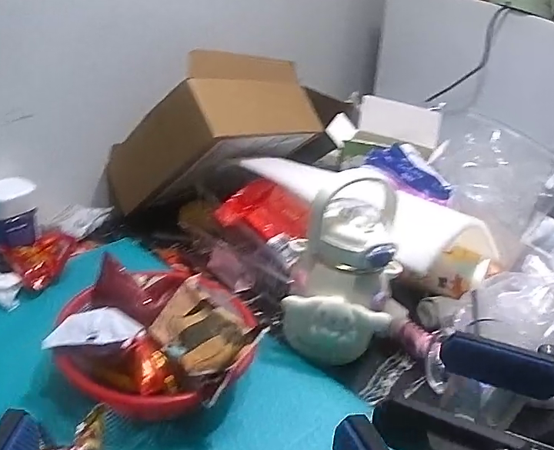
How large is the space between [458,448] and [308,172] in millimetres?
494

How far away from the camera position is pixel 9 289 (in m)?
0.464

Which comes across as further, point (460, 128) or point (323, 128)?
point (323, 128)

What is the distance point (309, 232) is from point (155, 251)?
0.860 ft

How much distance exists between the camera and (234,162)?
0.637 m

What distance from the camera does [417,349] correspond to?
1.660 feet

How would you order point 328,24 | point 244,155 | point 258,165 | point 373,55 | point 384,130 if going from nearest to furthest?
point 258,165 → point 244,155 → point 384,130 → point 328,24 → point 373,55

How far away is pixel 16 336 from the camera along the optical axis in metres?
0.427

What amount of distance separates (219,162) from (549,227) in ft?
1.593

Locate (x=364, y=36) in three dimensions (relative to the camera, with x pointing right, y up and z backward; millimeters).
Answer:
(241, 490, -1154)

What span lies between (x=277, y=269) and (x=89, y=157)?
13.15 inches

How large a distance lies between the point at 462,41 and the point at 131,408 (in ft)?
3.203

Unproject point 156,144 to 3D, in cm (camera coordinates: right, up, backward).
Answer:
(-15.6, 10.9, -60.8)

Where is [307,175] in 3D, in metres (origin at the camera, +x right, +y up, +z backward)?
(0.039, 0.061, -0.587)

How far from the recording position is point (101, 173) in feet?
2.261

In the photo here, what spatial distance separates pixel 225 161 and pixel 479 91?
2.115 feet

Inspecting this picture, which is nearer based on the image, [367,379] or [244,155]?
[367,379]

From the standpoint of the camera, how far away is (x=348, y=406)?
41.7 centimetres

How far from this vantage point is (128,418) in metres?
0.368

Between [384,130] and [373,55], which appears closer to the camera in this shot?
[384,130]

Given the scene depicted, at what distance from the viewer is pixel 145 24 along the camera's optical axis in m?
0.657

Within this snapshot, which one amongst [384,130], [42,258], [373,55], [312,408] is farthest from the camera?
[373,55]

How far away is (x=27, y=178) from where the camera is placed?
0.589 metres
